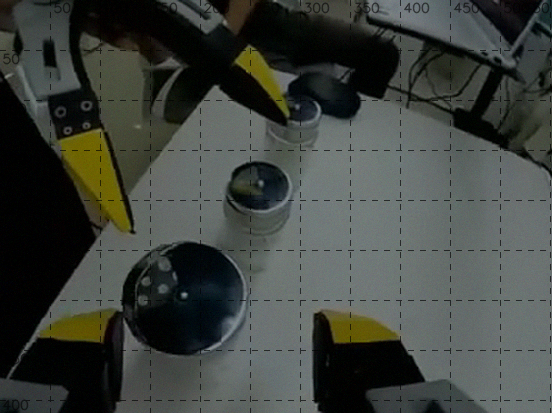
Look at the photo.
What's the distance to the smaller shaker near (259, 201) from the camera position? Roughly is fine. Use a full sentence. The distance from the camera to the smaller shaker near (259, 201) comes out to 0.20 m.
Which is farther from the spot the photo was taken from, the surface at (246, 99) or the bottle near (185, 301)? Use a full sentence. Out of the surface at (246, 99) and the bottle near (185, 301), the one further from the camera is the surface at (246, 99).
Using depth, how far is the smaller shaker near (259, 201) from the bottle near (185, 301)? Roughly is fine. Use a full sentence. The distance separating the smaller shaker near (259, 201) and the bottle near (185, 301) is roughly 0.09 m.
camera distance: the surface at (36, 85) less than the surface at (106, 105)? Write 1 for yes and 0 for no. 1
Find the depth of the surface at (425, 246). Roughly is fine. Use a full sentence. The surface at (425, 246) sits 0.31 m from the camera.
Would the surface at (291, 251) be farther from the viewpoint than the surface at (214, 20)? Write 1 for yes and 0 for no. 1
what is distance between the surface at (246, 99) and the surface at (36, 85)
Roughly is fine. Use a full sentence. In the real scene, the surface at (246, 99) and the surface at (36, 85) are separated by 0.12 m, point to point.
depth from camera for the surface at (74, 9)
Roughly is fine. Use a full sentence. The z-distance from the camera to the surface at (74, 9) is 0.12 m.
